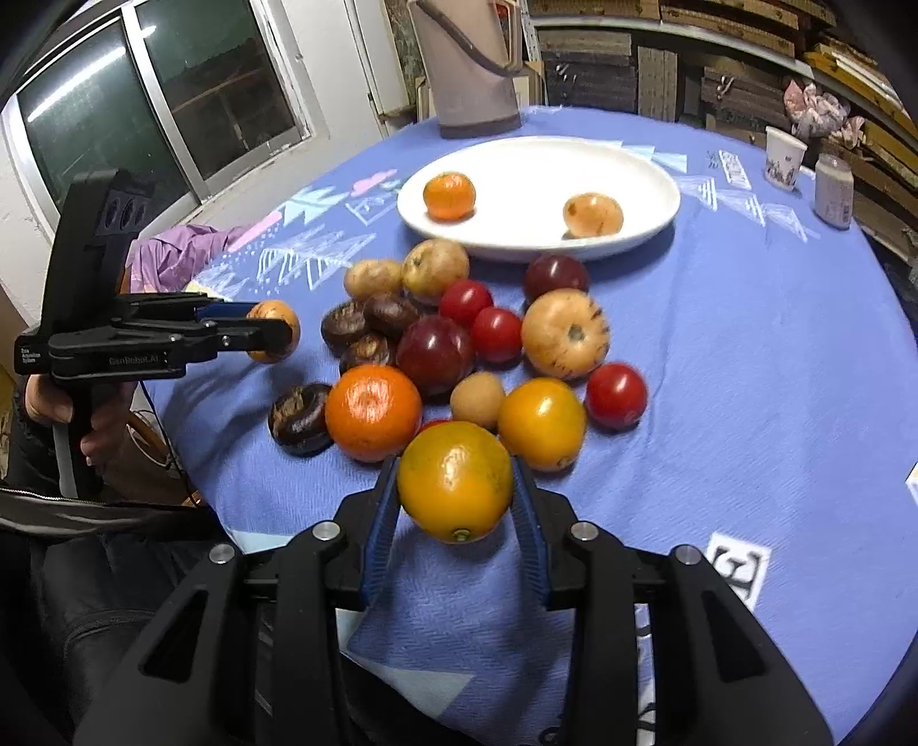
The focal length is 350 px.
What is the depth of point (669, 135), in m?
0.422
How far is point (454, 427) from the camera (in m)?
0.111
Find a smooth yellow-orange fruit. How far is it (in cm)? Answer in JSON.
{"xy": [455, 481], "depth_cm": 9.6}
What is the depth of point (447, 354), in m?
0.168
